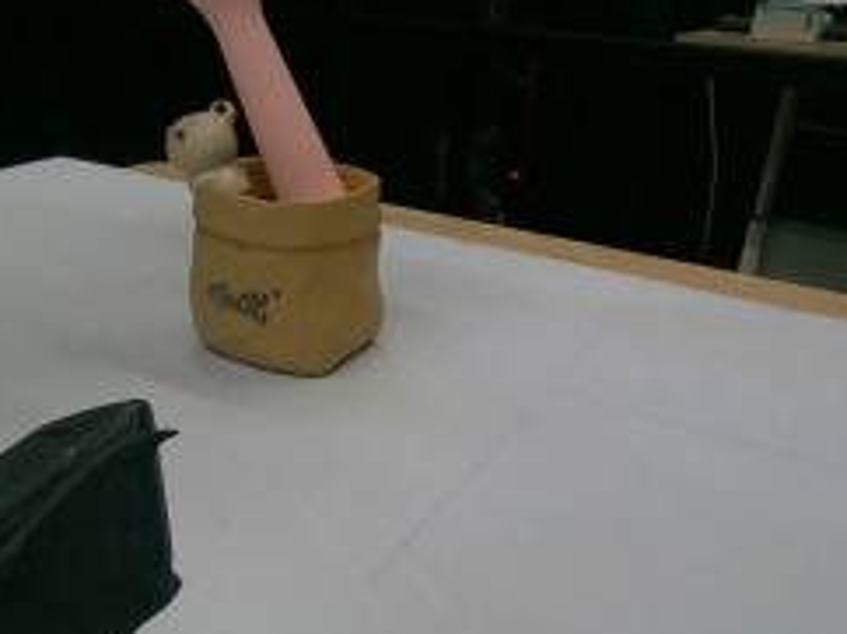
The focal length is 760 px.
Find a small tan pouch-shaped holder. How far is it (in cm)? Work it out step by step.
Pixel: (288, 292)
Edge pixels: (194, 266), (376, 266)
Apparent size = 376 − 194 = 182 px
True size ≈ 7.6 cm
Distance = focal length × true size / apparent size = 760 × 7.6 / 182 = 31.7 cm
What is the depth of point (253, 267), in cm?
30.4
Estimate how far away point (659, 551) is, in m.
0.239
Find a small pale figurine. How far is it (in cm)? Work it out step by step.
Pixel: (201, 134)
Edge pixels: (170, 155), (235, 144)
Apparent size = √((235 − 170)² + (155 − 144)²) = 66 px
True size ≈ 2.5 cm
Distance = focal length × true size / apparent size = 760 × 2.5 / 66 = 28.8 cm
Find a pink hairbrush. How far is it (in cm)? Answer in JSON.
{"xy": [288, 138], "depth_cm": 30.5}
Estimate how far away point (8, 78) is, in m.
1.160
